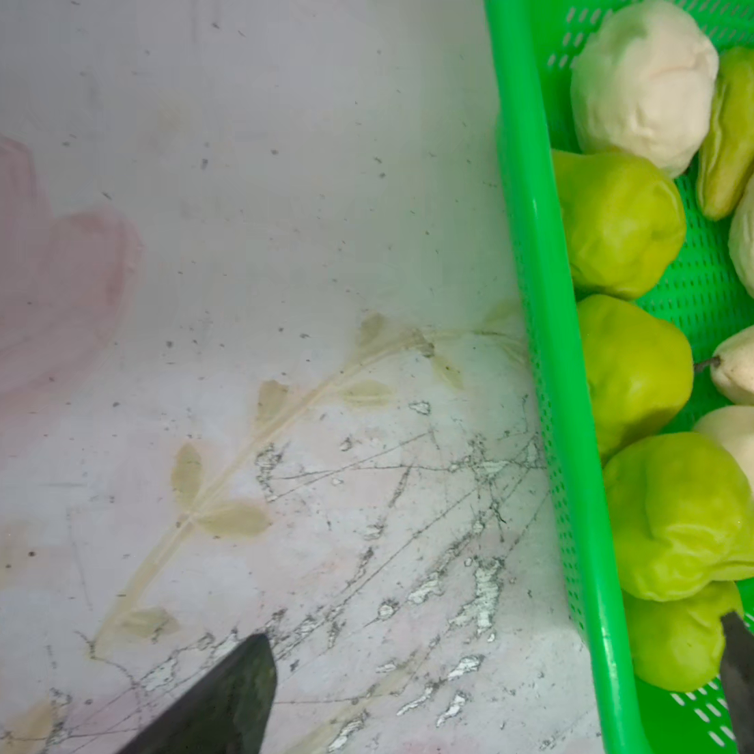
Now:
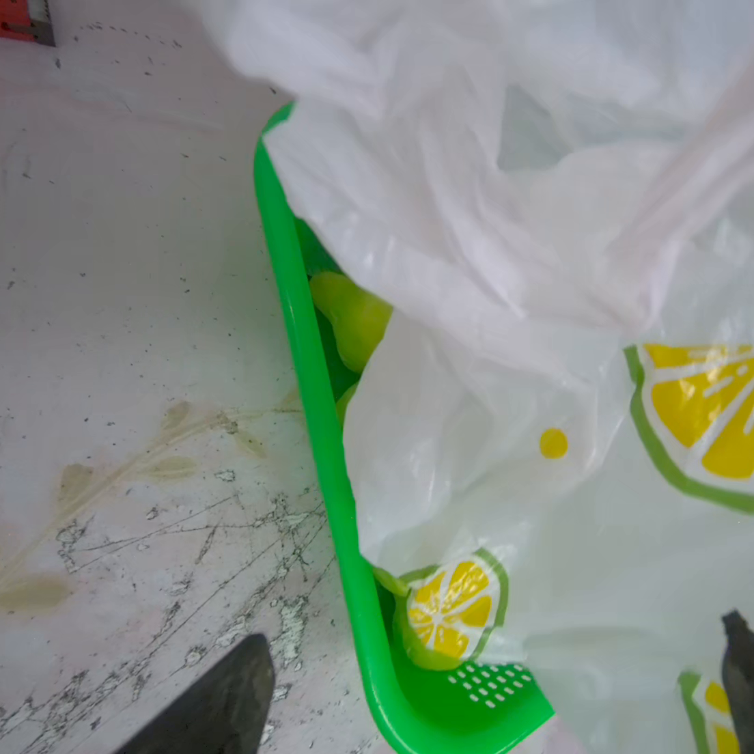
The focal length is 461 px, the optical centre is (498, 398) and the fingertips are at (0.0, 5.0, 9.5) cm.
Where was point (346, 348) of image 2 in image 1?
[580, 252]
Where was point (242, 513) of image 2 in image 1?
[437, 453]
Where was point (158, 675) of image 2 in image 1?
[352, 624]
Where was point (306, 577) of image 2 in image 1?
[503, 537]
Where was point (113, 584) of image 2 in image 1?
[308, 520]
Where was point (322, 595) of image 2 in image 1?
[519, 561]
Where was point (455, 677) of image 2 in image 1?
[684, 698]
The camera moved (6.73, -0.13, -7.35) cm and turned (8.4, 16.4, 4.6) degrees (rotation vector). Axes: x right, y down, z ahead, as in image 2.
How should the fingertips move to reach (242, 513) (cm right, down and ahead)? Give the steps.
Match in image 1: (437, 453)
Lens distortion: small
Without the rotation = (437, 453) rotated by (-8.4, -16.4, -4.6) degrees = (297, 543)
Disparity in x = 297 - 242 = 55 px
Pixels from centre = 297 - 498 = -201 px
Depth = (focal length * move right - pixels from centre * move ahead) / disparity = (461 * 6.73 - (-201) * (-7.35)) / 55 = (3102.53 - 1477.35) / 55 = 1625.18 / 55 = 29.5 cm
Right of the camera ≈ -16.4 cm
Down from the camera ≈ 6.9 cm
From the fingertips = (right, down, depth) - fingertips = (-16.4, 6.9, 29.5) - (0.0, 5.0, 9.5) = (-16.4, 1.9, 20.0) cm
Between the fingers? no
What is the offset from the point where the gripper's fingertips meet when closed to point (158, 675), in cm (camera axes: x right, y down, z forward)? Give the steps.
Match in image 1: (352, 624)
Lens distortion: small
Without the rotation = (352, 624) rotated by (-8.4, -16.4, -4.6) degrees = (190, 780)
Disparity in y = 780 - 675 = 105 px
Pixels from centre = 780 - 398 = 382 px
Depth = (focal length * move down - pixels from centre * move ahead) / disparity = (461 * (-0.13) - 382 * (-7.35)) / 105 = (-59.93 - (-2807.7)) / 105 = 2747.77 / 105 = 26.2 cm
Right of the camera ≈ -19.4 cm
Down from the camera ≈ 14.8 cm
From the fingertips = (right, down, depth) - fingertips = (-19.4, 14.8, 26.2) - (0.0, 5.0, 9.5) = (-19.4, 9.8, 16.7) cm
Between the fingers? no
